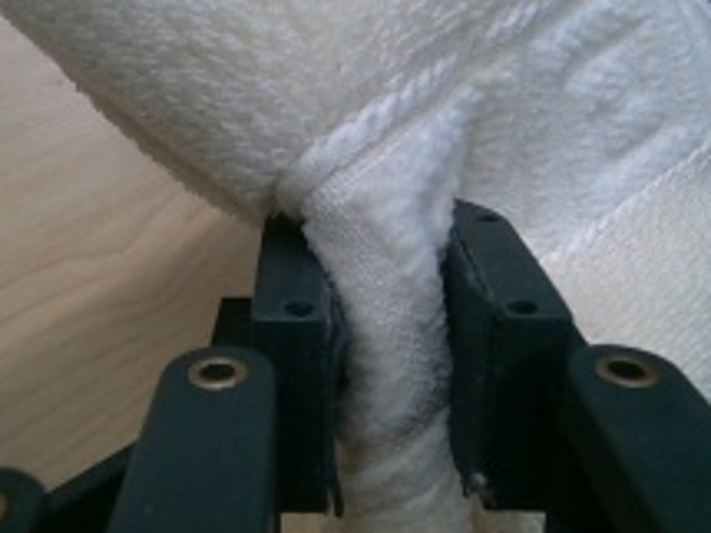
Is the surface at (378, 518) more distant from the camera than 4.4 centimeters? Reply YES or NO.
YES
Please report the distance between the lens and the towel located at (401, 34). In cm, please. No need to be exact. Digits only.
9
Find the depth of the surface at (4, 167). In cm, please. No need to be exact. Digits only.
28
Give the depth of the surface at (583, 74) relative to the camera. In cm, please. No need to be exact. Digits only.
11
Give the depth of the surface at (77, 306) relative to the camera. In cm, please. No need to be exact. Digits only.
24
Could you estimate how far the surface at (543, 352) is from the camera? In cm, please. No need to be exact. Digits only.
8
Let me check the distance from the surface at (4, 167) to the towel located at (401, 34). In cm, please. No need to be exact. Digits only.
24
